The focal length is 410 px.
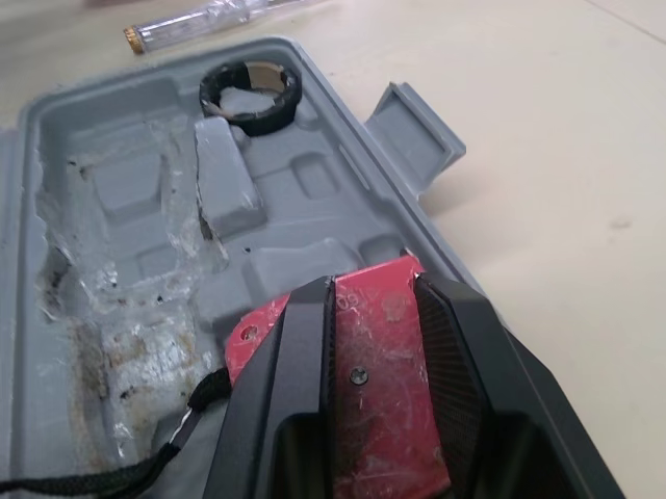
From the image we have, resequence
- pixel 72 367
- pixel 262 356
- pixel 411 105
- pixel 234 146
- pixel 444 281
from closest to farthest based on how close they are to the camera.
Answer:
pixel 262 356, pixel 444 281, pixel 72 367, pixel 411 105, pixel 234 146

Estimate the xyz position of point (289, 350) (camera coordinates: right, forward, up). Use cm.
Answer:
(-0.8, 6.9, -1.7)

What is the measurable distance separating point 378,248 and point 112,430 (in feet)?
0.291

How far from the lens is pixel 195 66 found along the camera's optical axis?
18.6 centimetres

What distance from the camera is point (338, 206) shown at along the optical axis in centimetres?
14.2

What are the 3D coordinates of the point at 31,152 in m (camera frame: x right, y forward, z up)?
(-0.117, 0.156, 0.038)

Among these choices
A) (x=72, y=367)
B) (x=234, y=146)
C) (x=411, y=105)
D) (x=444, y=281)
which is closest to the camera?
(x=444, y=281)

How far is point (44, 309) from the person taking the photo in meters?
0.124

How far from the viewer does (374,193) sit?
13.8 centimetres

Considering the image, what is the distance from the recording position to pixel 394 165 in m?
0.137

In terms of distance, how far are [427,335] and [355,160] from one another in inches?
3.00

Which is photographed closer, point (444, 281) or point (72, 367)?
point (444, 281)

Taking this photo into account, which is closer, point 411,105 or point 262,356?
point 262,356

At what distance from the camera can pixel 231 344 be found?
9.9 cm

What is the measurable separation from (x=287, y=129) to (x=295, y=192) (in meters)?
0.037

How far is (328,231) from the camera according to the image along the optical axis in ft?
0.442

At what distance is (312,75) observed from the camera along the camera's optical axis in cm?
17.8

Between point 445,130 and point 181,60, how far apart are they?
128 mm

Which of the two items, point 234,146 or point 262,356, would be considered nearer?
point 262,356

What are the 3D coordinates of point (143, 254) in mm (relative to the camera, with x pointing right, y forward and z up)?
(-66, 140, -1)

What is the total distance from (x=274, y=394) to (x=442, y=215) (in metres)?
0.107

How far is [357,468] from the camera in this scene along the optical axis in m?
0.082

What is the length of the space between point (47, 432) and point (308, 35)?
0.224 meters
